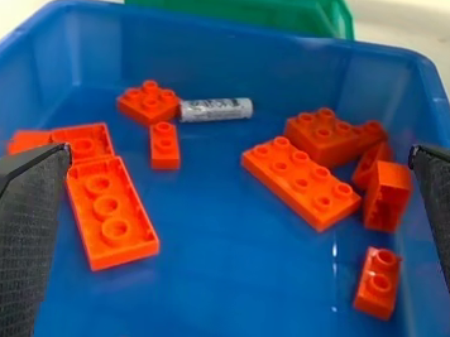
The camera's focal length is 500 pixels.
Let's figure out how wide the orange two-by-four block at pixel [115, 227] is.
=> About 3.0cm
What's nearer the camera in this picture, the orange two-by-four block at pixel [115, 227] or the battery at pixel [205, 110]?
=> The orange two-by-four block
